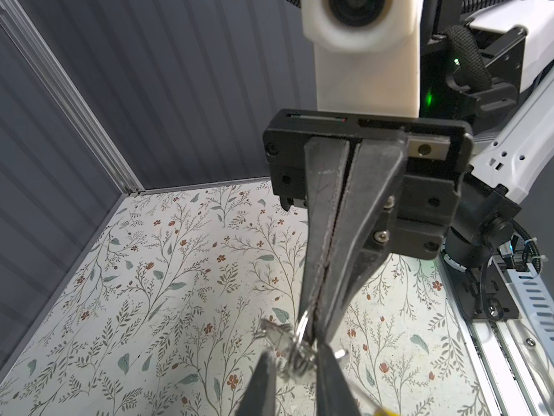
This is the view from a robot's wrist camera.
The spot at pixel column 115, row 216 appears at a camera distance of 72.1 centimetres.
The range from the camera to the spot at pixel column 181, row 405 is 39.4 centimetres.
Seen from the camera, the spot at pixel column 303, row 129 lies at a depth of 13.8 centimetres.
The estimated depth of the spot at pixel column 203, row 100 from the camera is 64.1 centimetres.
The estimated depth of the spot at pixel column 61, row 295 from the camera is 58.5 centimetres.
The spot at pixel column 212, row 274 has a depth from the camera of 53.2 centimetres.
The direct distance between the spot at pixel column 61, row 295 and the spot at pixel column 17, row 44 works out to 46.7 centimetres.
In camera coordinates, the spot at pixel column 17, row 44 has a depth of 57.4 centimetres.
